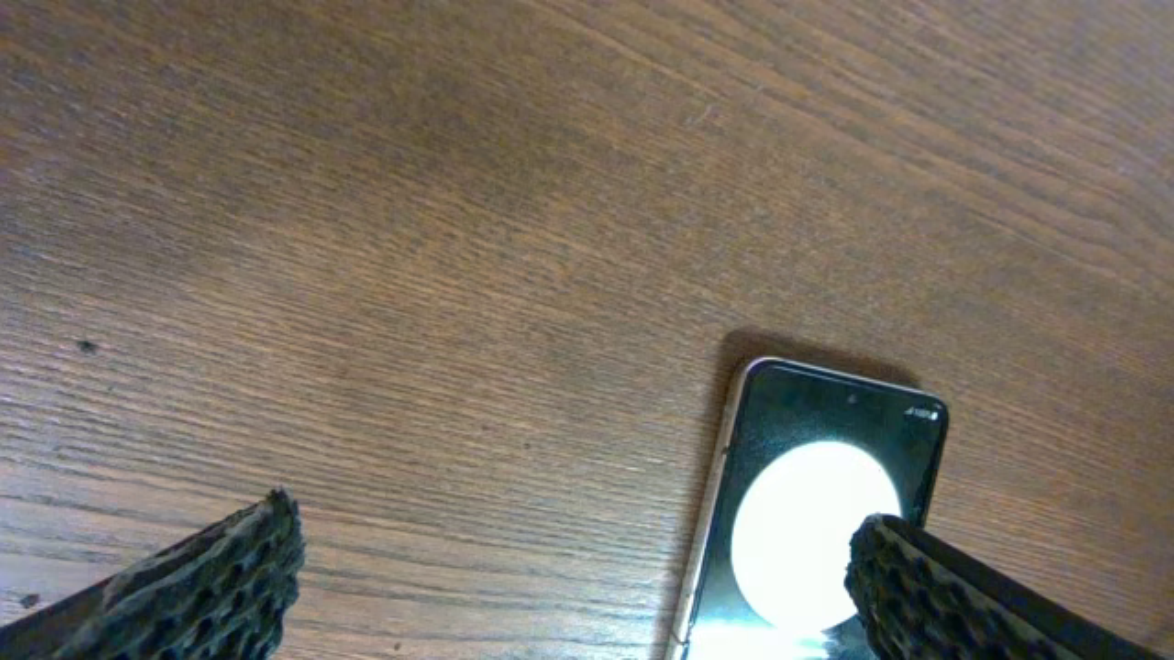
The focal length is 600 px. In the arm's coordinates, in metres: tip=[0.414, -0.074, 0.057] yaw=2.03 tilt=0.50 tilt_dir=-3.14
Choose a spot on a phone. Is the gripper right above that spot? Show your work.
Phone: at (833, 437)
Where the gripper would land: (526, 455)
Error right in the picture ~ 0.092 m
Error up in the picture ~ 0.003 m
Picture right, in the arm's axes = (cos(yaw), sin(yaw)) = (cos(2.03), sin(2.03)) = (-0.443, 0.896)
Picture up, in the arm's axes = (-sin(yaw), cos(yaw)) = (-0.896, -0.443)
Move = error right * picture right + error up * picture up = 0.092 * (-0.443, 0.896) + 0.003 * (-0.896, -0.443) = (-0.043, 0.081) m
New position = tip + move = (0.414, -0.074) + (-0.043, 0.081) = (0.371, 0.007) m
Distance to move = sqrt((-0.043)**2 + 0.081**2) = 0.092 m
Lined up (within 0.02 m)? 0.092 >= 0.02, so no
